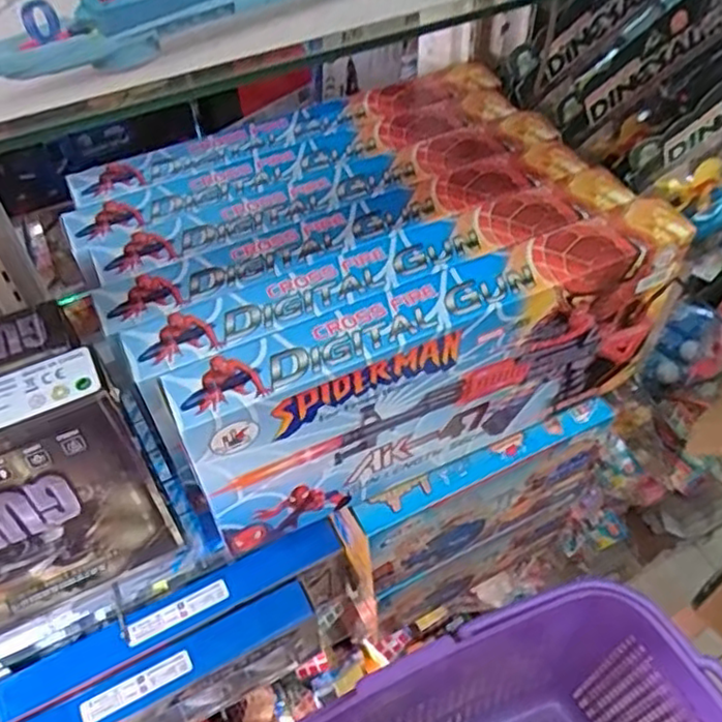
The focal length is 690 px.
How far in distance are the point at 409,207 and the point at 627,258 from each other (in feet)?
0.56

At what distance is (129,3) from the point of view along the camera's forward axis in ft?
0.81

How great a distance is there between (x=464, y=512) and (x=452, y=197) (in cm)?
30.9

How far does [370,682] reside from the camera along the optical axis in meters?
0.50

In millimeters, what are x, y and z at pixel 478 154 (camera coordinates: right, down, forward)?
(101, -177, 590)

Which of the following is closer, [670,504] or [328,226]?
[328,226]

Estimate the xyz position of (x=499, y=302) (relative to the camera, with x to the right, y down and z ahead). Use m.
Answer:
(0.097, -0.041, 0.482)

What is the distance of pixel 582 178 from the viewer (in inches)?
22.38

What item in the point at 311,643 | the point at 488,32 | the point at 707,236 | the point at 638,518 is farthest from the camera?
the point at 638,518

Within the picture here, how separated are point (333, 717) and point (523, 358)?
305mm

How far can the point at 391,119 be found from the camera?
629 millimetres

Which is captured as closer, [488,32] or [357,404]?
[357,404]

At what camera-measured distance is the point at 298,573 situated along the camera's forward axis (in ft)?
2.40

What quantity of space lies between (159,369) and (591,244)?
326mm

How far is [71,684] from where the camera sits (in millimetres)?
661

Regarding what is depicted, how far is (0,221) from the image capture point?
568mm

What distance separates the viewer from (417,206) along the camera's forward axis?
21.58 inches

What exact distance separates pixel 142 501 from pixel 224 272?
177mm

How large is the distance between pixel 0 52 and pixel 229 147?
0.38m

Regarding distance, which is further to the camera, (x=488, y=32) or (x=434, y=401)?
(x=488, y=32)

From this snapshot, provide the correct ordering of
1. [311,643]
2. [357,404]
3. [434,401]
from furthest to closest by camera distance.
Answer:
[311,643] → [434,401] → [357,404]

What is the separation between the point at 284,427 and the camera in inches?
18.52

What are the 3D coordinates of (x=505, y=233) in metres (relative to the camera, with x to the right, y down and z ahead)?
(0.111, -0.098, 0.529)
